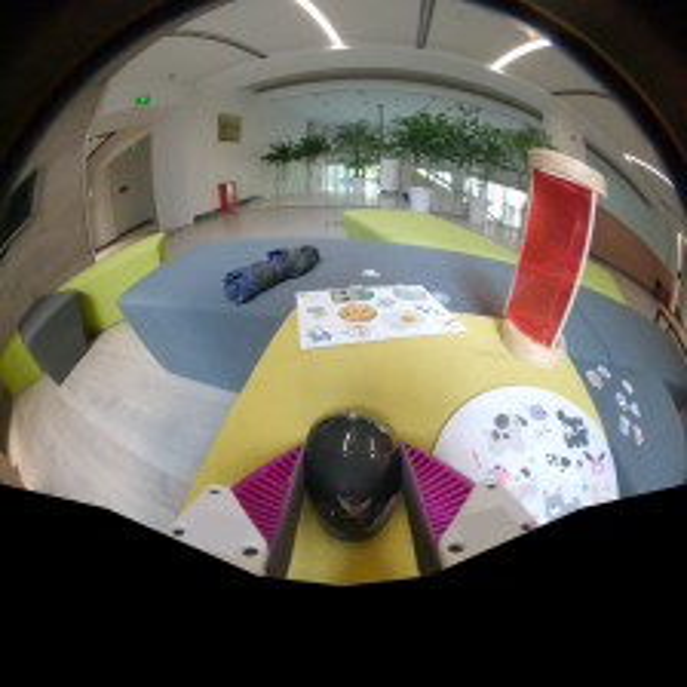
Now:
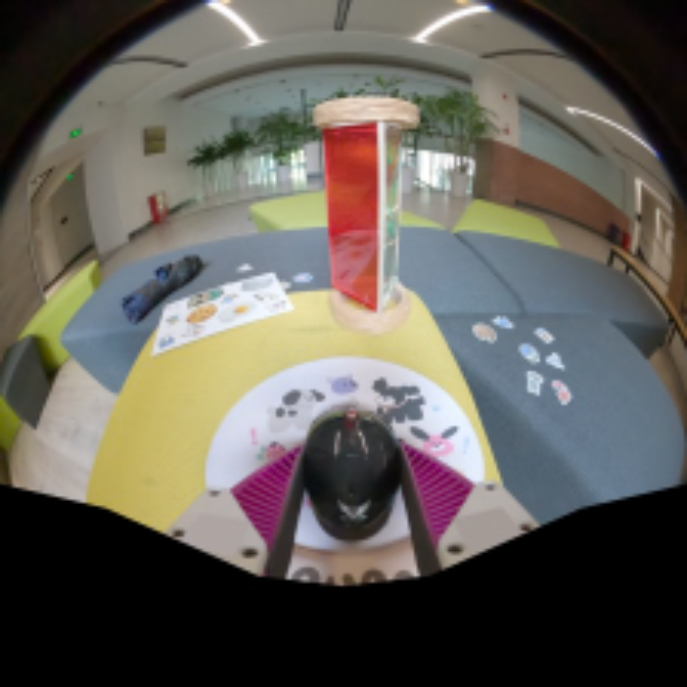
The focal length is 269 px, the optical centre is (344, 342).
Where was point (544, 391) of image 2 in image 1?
[630, 432]
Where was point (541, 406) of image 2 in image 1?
[627, 444]
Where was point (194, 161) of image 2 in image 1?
[268, 157]
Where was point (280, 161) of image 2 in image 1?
[356, 172]
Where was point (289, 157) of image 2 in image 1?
[364, 171]
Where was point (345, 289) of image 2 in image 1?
[520, 322]
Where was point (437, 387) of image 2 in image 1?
[591, 421]
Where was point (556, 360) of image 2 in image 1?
[635, 408]
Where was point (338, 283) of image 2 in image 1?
[513, 315]
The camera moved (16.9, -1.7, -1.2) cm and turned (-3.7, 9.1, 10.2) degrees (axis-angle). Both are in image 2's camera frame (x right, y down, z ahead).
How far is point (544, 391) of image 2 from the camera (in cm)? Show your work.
Match in image 1: (630, 432)
Lens distortion: too large to triangulate
Depth by eye ≈ 28.3 cm
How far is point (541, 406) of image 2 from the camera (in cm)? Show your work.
Match in image 1: (627, 444)
Lens distortion: too large to triangulate
Depth by eye ≈ 26.8 cm
